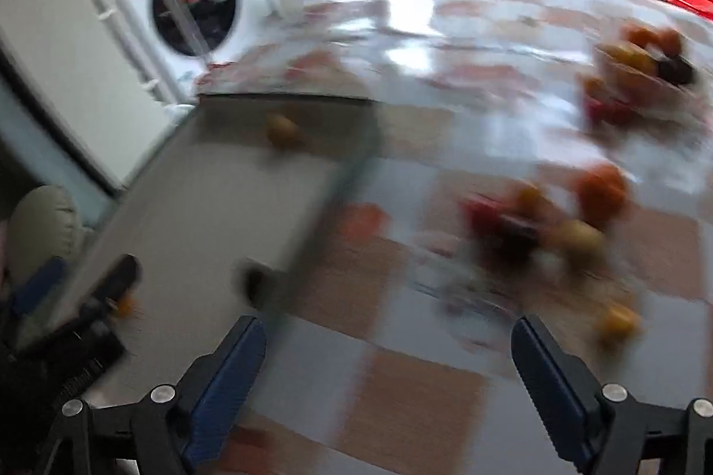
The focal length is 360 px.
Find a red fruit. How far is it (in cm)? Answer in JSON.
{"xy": [484, 210], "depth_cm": 19.3}
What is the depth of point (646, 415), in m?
0.06
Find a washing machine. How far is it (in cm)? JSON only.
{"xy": [230, 12], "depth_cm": 128.7}
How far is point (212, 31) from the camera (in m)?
1.24
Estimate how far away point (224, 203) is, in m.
0.26
